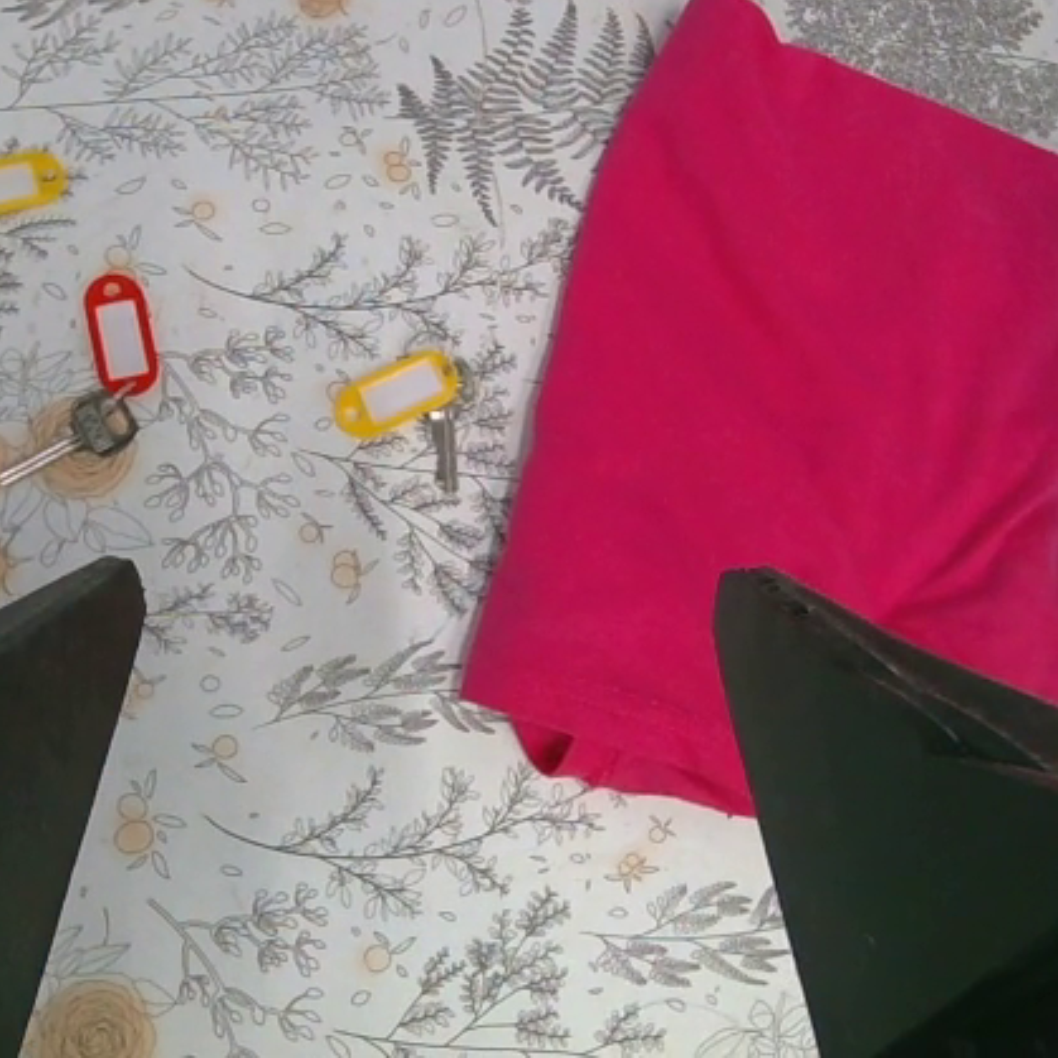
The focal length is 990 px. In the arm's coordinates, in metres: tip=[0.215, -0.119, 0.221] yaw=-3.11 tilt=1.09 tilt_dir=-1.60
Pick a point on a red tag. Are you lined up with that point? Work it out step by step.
Red tag: at (119, 311)
Going straight down, the gripper lands at: (363, 637)
Error right in the picture ≈ -0.094 m
Error up in the picture ≈ 0.119 m
Picture right, in the arm's axes = (cos(yaw), sin(yaw)) = (cos(-3.11), sin(-3.11)) = (-1.000, -0.032)
Picture up, in the arm's axes = (-sin(yaw), cos(yaw)) = (0.032, -1.000)
Move = error right · picture right + error up · picture up = -0.094 · (-1.000, -0.032) + 0.119 · (0.032, -1.000) = (0.098, -0.116) m
Goal = tip + move = (0.215, -0.119) + (0.098, -0.116) = (0.313, -0.235) m
Distance to move = √(0.098² + (-0.116)²) = 0.152 m
Lined up (within 0.02 m)? 0.152 ≥ 0.02, so no
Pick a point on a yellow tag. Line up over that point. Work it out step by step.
Yellow tag: at (23, 180)
Going straight down, the gripper lands at: (363, 637)
Error right in the picture ≈ -0.134 m
Error up in the picture ≈ 0.170 m
Picture right, in the arm's axes = (cos(yaw), sin(yaw)) = (cos(-3.11), sin(-3.11)) = (-1.000, -0.032)
Picture up, in the arm's axes = (-sin(yaw), cos(yaw)) = (0.032, -1.000)
Move = error right · picture right + error up · picture up = -0.134 · (-1.000, -0.032) + 0.170 · (0.032, -1.000) = (0.139, -0.166) m
Goal = tip + move = (0.215, -0.119) + (0.139, -0.166) = (0.354, -0.285) m
Distance to move = √(0.139² + (-0.166)²) = 0.217 m
Lined up before moving (within 0.02 m)? 0.217 ≥ 0.02, so no
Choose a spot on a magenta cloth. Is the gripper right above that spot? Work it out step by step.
Magenta cloth: at (842, 306)
Going straight down, the gripper lands at: (363, 637)
Error right in the picture ≈ 0.182 m
Error up in the picture ≈ 0.128 m
Picture right, in the arm's axes = (cos(yaw), sin(yaw)) = (cos(-3.11), sin(-3.11)) = (-1.000, -0.032)
Picture up, in the arm's axes = (-sin(yaw), cos(yaw)) = (0.032, -1.000)
Move = error right · picture right + error up · picture up = 0.182 · (-1.000, -0.032) + 0.128 · (0.032, -1.000) = (-0.178, -0.134) m
Goal = tip + move = (0.215, -0.119) + (-0.178, -0.134) = (0.037, -0.253) m
Distance to move = √((-0.178)² + (-0.134)²) = 0.223 m
Lined up (within 0.02 m)? 0.223 ≥ 0.02, so no
